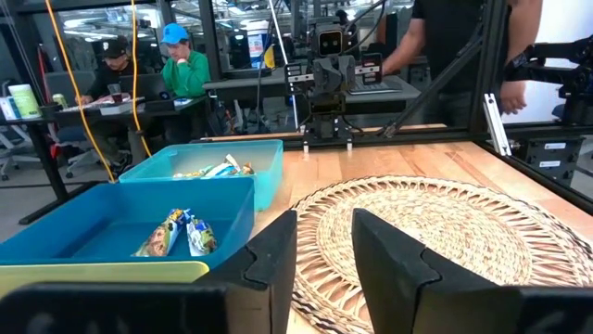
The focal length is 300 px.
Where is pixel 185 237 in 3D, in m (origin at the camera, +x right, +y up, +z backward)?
(-0.163, -0.097, -0.431)

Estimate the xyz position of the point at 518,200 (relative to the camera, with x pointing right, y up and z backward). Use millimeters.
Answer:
(332, -46, -449)

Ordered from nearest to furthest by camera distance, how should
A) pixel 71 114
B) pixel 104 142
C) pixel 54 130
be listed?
pixel 71 114
pixel 104 142
pixel 54 130

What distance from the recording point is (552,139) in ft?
2.32

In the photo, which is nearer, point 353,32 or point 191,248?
point 191,248

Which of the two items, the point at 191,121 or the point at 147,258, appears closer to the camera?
the point at 147,258

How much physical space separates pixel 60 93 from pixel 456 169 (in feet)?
9.76

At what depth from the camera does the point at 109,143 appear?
2.48 metres

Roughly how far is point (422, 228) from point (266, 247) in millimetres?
374

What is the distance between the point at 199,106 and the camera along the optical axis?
2262 mm

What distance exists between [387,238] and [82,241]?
49.5cm

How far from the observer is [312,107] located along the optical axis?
0.73 m

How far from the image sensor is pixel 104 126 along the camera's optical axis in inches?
92.02

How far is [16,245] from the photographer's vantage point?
1.112ft

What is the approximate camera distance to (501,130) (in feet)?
2.16

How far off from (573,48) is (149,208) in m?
0.95

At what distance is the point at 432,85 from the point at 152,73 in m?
2.43

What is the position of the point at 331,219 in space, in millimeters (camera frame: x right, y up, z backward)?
(47, -72, -441)

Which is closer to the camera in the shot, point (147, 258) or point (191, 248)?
point (147, 258)

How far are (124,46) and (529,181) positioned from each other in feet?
9.16

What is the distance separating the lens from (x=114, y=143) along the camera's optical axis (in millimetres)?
2556

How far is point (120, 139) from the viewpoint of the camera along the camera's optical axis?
2690 millimetres

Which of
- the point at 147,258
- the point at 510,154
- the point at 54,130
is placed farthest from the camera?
the point at 54,130
